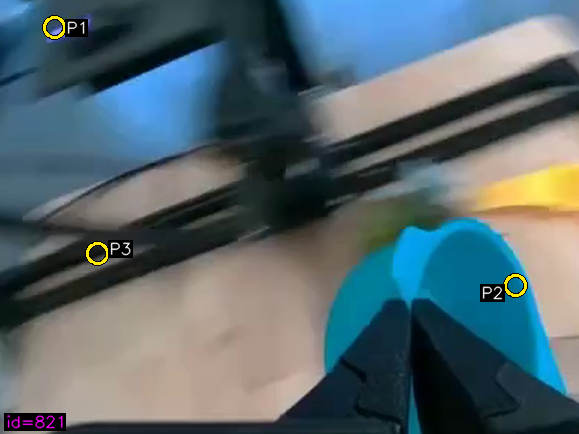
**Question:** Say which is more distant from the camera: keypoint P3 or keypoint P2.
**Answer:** Keypoint P3 sits farther back.

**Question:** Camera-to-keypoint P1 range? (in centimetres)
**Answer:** 87 cm from the camera.

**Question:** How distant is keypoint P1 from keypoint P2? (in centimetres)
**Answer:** Roughly 92 cm in a straight line.

